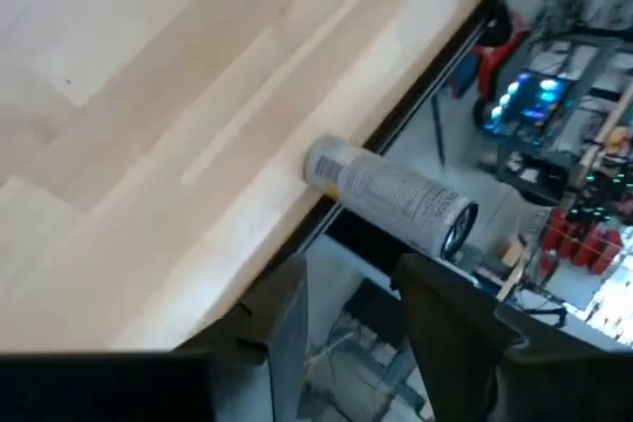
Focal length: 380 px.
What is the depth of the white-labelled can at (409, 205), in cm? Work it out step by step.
Actual span ≈ 16.0 cm
Endpoints: (311, 150), (466, 237)
Span in the image = sqrt((466 - 311)^2 + (237 - 150)^2) = 178 px
Depth = focal length * actual span / span in the image = 380 * 16.0 / 178 = 34.2 cm
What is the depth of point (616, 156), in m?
2.774
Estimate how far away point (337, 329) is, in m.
2.902
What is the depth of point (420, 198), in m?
0.303
